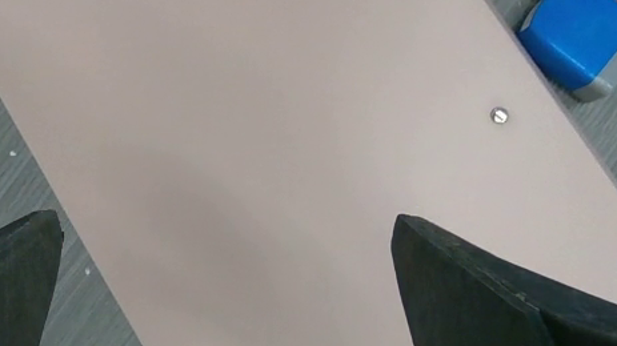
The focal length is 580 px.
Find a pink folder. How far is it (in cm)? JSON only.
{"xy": [256, 84], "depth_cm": 29.6}
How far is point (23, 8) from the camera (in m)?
0.307
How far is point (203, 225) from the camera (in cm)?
29.3
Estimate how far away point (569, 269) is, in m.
0.278
